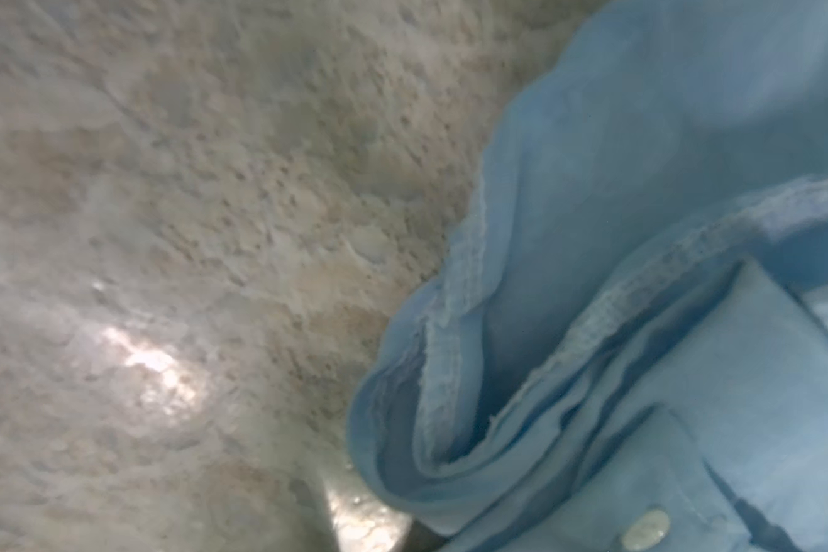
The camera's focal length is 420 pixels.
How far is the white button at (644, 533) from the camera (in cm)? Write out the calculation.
Real span: about 1.1 cm
Opposite edges: (627, 550), (666, 514)
Apparent span = sqrt((666 - 627)^2 + (550 - 514)^2) = 53 px
Distance from the camera = focal length * real span / apparent span = 420 * 1.1 / 53 = 8.7 cm
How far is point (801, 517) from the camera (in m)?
0.099
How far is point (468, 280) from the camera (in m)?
0.075
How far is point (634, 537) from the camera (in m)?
0.086
